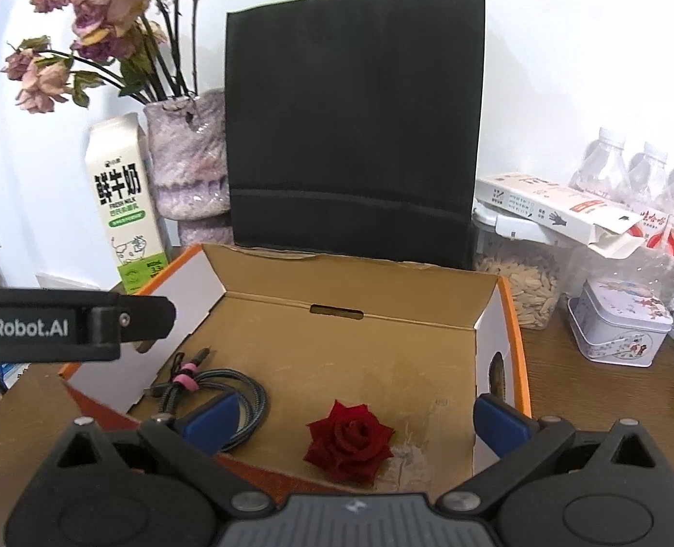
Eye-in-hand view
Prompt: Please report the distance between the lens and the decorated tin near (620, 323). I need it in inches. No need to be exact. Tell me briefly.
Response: The decorated tin near (620, 323) sits 10 in from the camera.

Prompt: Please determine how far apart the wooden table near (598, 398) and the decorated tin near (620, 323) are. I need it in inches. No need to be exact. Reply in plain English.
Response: Straight-line distance, the wooden table near (598, 398) to the decorated tin near (620, 323): 3 in.

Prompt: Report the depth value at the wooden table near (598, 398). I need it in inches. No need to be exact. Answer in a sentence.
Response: The camera depth at the wooden table near (598, 398) is 10 in.

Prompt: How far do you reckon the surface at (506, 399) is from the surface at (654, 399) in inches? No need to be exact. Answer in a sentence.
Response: The 3D distance between the surface at (506, 399) and the surface at (654, 399) comes to 8 in.

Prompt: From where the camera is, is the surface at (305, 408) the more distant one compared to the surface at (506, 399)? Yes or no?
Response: Yes

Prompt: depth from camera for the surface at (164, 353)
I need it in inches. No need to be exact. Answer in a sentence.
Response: The image puts the surface at (164, 353) at a depth of 12 in.

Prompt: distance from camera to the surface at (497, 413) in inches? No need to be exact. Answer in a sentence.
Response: The distance from the camera to the surface at (497, 413) is 4 in.

